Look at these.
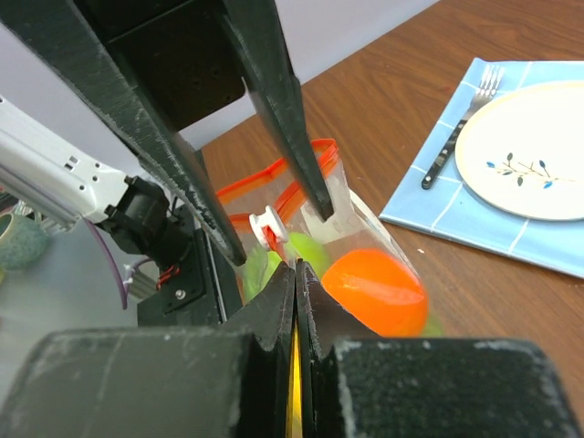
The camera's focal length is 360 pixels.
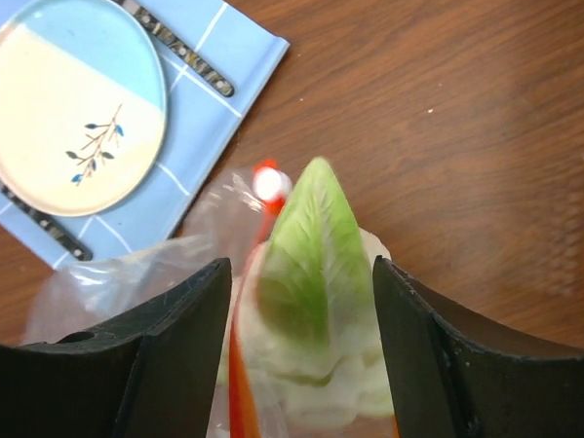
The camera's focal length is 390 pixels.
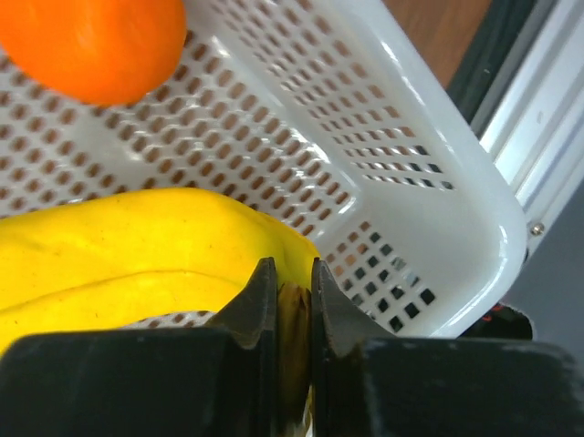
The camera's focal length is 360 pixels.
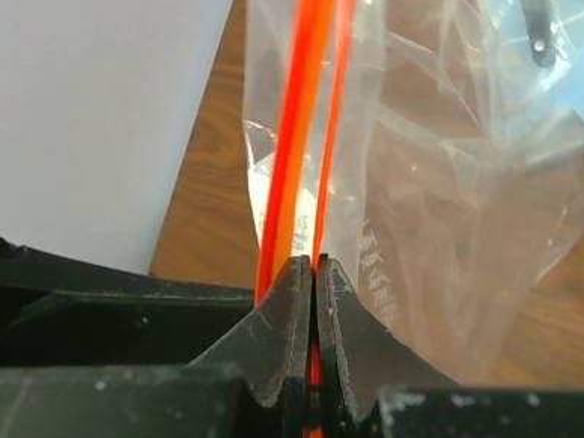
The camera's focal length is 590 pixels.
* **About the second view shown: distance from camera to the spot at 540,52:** 27.9 cm
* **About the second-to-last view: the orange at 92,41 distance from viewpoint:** 13.1 cm
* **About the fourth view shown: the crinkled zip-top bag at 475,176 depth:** 36.1 cm
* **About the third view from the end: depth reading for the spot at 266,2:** 32.6 cm
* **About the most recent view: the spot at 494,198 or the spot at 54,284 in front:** the spot at 54,284
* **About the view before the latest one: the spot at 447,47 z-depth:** 22.3 cm
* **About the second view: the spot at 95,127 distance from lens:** 36.3 cm
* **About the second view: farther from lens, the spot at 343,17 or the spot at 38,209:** the spot at 38,209
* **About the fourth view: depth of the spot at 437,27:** 39.2 cm
